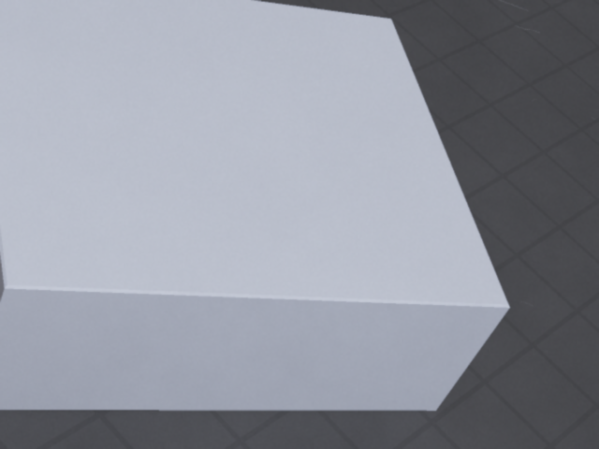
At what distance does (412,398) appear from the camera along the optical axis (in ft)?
1.749

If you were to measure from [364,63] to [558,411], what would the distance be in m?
0.169

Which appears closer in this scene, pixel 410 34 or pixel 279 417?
pixel 279 417

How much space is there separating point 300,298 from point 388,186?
7.7 cm

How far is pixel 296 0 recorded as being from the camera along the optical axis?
70.6 centimetres

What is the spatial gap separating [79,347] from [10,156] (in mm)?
70

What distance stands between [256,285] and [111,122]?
8.5 centimetres

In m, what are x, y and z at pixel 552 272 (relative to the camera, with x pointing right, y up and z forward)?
(0.118, -0.023, 0.629)

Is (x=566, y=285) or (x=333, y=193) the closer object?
(x=333, y=193)

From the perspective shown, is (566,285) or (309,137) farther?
(566,285)

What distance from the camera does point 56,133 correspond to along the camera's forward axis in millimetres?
477

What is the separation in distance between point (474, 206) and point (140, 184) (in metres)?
0.218

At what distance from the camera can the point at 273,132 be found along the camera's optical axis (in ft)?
1.702

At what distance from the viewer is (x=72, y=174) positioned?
0.466 m

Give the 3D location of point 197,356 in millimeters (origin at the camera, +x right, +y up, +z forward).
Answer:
(-36, -47, 477)

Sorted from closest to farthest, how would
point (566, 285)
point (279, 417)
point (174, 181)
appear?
point (174, 181) < point (279, 417) < point (566, 285)

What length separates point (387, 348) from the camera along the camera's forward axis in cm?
50.1

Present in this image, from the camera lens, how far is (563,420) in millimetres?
567

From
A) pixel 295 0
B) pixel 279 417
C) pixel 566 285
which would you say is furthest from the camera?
pixel 295 0

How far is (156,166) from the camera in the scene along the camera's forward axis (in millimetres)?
484

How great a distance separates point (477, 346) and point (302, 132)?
0.107 m

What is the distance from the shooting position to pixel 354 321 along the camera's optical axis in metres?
0.482

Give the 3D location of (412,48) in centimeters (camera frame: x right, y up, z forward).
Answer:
(6.0, 9.3, 71.3)
